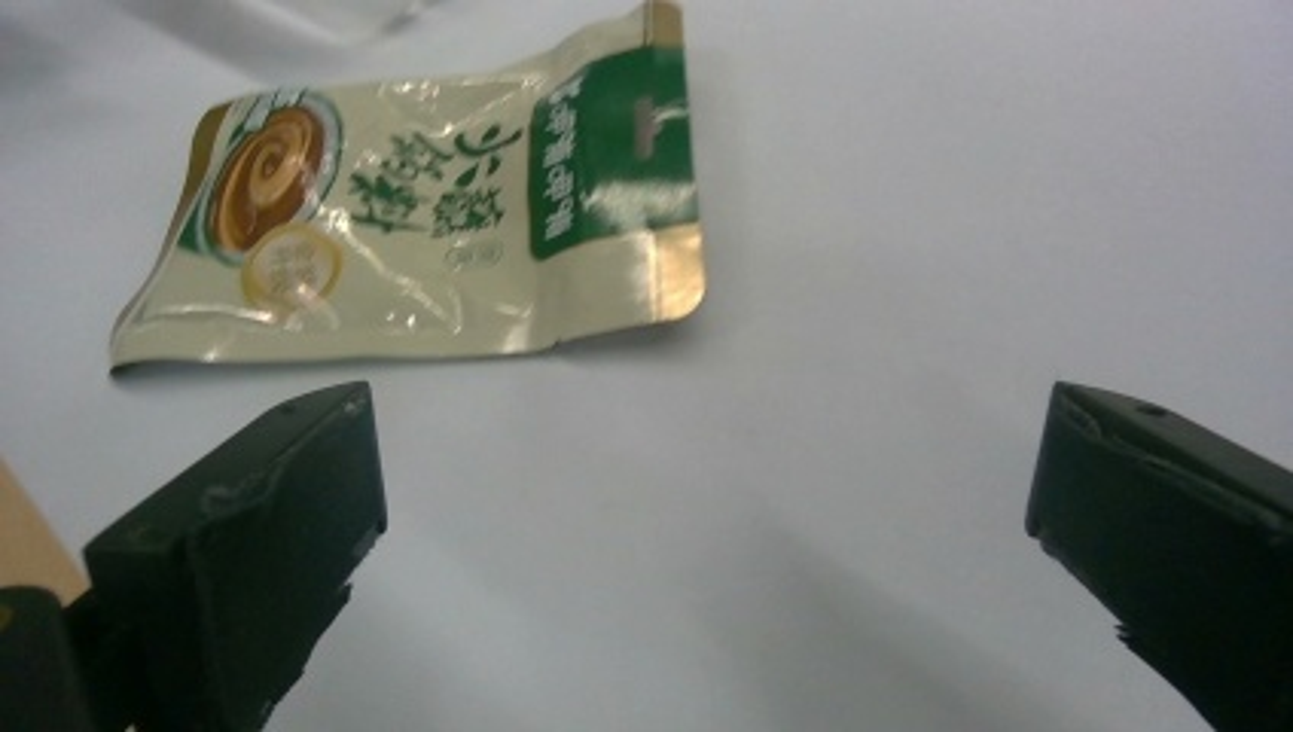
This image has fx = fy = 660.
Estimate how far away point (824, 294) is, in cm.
17.8
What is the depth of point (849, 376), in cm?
16.4
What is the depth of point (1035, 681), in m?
0.125
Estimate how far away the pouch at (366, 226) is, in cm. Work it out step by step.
Physical size ≈ 16.4 cm
Edge pixels: (150, 275), (692, 153)
Size in pixels = √((692 - 150)² + (275 - 153)²) = 556 px
Depth = focal length × physical size / size in pixels = 660 × 16.4 / 556 = 19.5 cm
